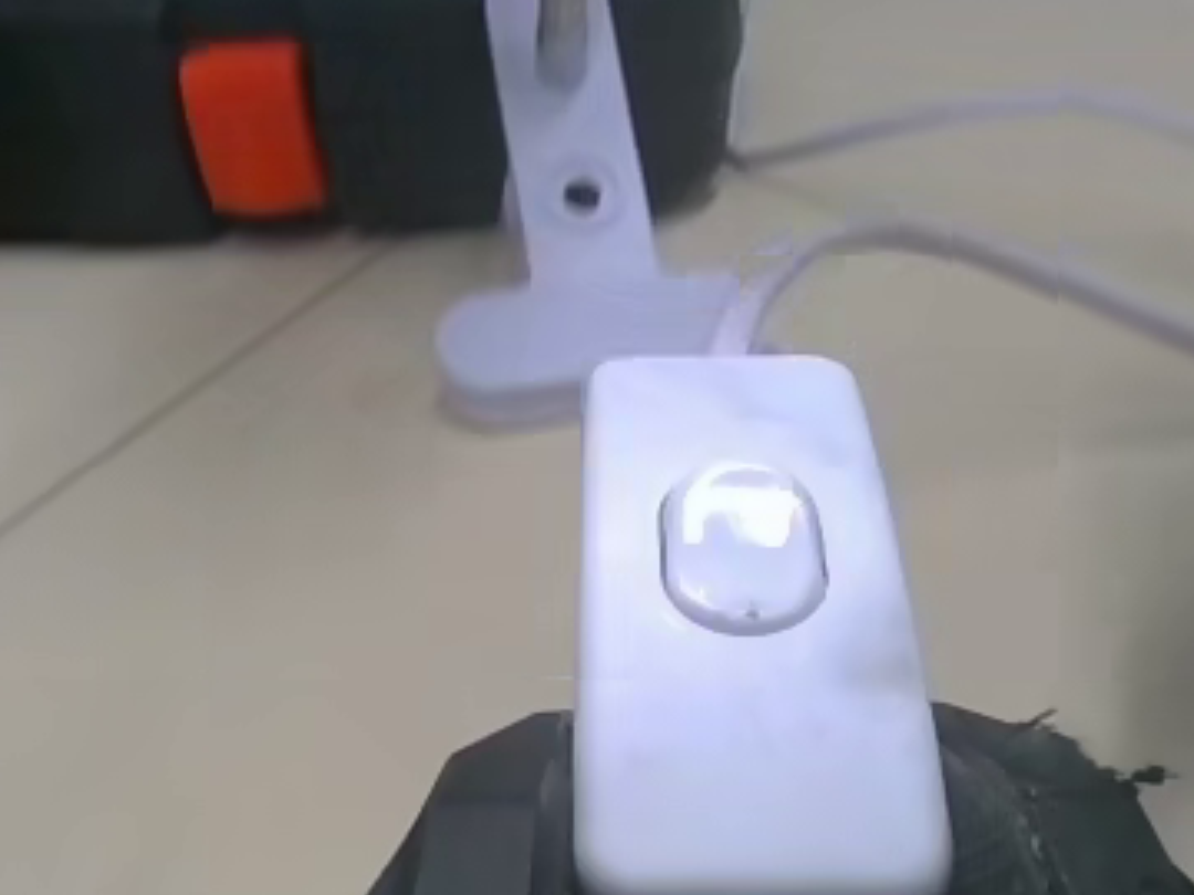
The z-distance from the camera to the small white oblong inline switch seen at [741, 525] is 0.094 metres.
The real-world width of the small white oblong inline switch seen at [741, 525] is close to 0.011 metres.
